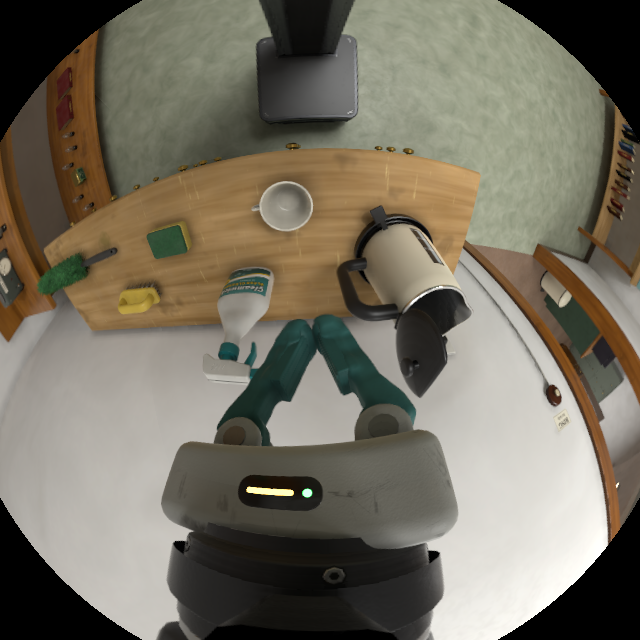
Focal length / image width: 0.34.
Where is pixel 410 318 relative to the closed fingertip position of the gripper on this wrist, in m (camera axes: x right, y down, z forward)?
(0.114, -0.009, 0.132)

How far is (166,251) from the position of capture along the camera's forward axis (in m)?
0.379

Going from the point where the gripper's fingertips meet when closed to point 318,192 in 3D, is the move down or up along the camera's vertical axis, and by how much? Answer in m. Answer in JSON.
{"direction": "up", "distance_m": 0.242}

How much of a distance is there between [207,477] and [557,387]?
0.831 meters

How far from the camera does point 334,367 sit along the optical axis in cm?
8.7

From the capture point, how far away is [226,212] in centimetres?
37.1

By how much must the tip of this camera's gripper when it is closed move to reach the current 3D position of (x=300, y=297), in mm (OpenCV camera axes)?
(-45, -62, 412)

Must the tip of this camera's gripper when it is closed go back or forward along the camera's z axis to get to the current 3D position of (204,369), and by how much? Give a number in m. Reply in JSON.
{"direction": "forward", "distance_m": 0.169}

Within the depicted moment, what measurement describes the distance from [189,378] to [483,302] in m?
0.944

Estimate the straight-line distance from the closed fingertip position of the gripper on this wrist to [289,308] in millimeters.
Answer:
443

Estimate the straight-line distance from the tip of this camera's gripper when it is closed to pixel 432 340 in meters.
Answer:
0.153

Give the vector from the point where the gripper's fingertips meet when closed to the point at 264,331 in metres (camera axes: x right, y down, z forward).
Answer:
(-0.143, 0.024, 0.445)

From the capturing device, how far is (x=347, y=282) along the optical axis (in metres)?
0.350

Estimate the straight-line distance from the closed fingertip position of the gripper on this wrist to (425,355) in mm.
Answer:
163

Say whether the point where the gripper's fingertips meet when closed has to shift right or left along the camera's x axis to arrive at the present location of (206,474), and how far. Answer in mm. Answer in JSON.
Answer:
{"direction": "left", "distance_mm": 25}

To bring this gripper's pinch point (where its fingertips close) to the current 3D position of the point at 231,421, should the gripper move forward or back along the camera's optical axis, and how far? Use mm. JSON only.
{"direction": "back", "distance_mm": 52}

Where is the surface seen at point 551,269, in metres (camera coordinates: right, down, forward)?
(2.007, -0.438, 1.113)

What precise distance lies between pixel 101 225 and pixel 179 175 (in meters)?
0.281

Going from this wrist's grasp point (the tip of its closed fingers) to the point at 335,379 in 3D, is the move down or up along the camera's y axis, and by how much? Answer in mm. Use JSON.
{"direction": "down", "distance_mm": 19}

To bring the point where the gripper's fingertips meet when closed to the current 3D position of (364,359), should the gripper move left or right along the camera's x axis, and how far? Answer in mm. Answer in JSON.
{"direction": "right", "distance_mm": 21}
